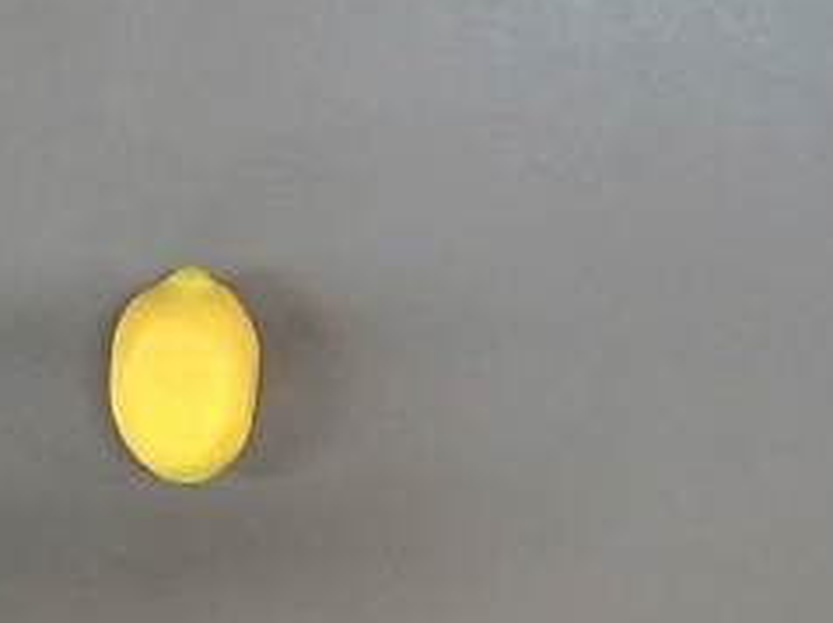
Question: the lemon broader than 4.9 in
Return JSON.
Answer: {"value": false}

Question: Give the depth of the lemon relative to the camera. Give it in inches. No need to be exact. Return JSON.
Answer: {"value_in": 22}

